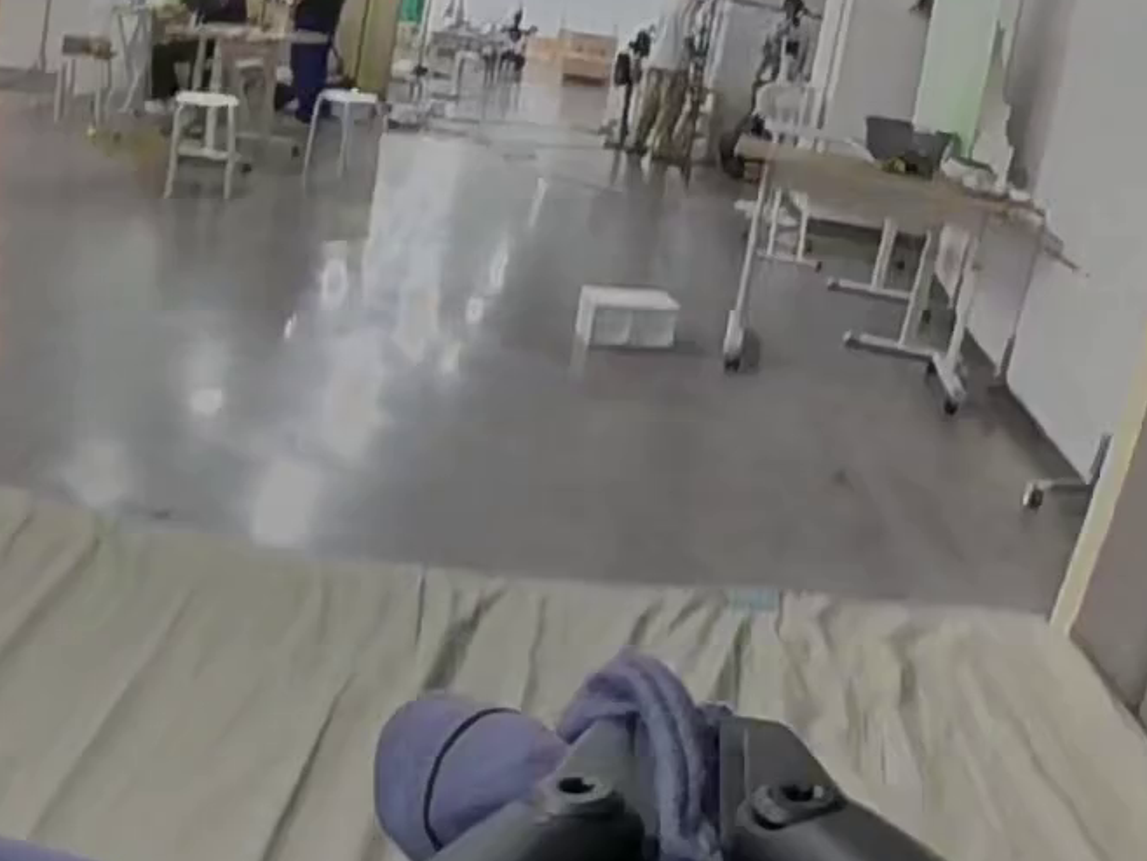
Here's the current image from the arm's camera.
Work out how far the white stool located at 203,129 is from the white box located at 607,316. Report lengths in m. 3.12 meters
